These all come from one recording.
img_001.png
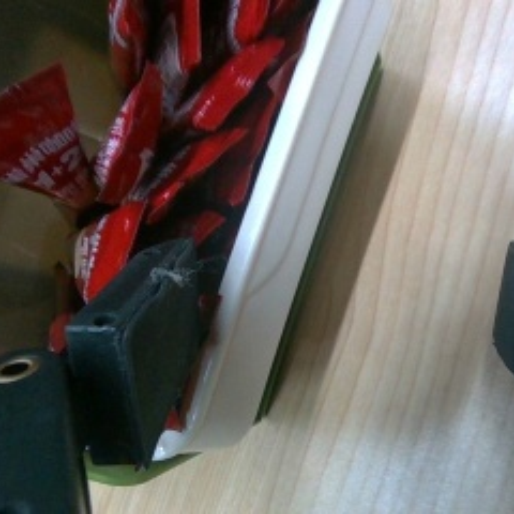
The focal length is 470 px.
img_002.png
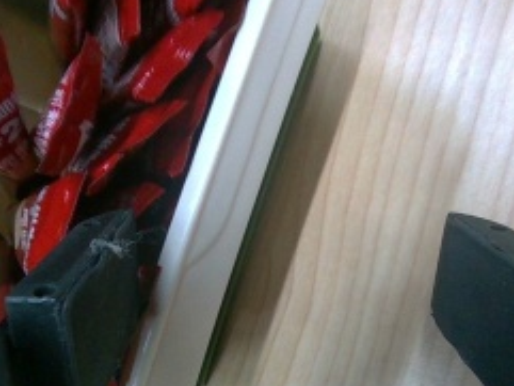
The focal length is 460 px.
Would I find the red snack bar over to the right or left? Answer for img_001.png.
left
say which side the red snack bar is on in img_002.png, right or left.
left
